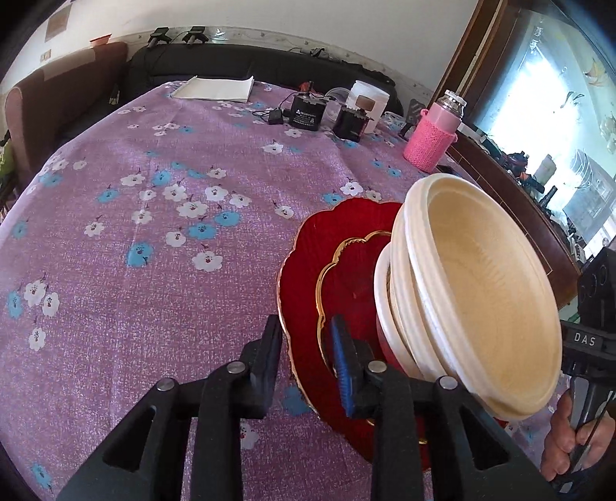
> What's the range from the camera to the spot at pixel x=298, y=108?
13.6 inches.
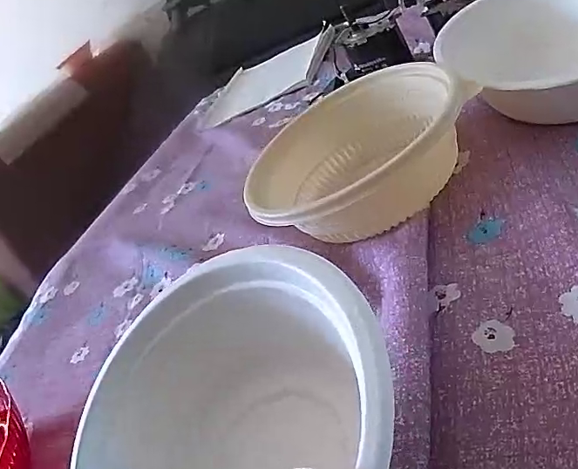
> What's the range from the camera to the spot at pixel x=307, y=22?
61.0 inches.
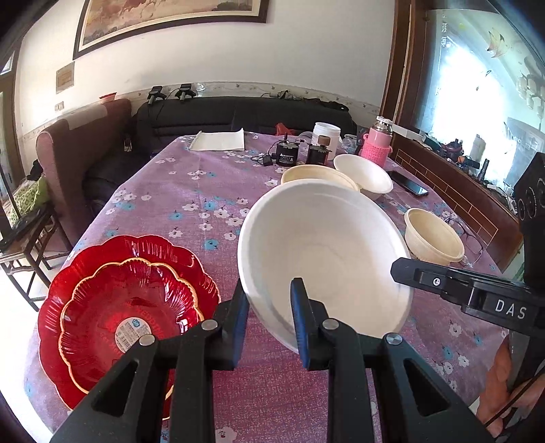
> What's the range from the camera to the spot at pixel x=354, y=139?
49.3 inches.
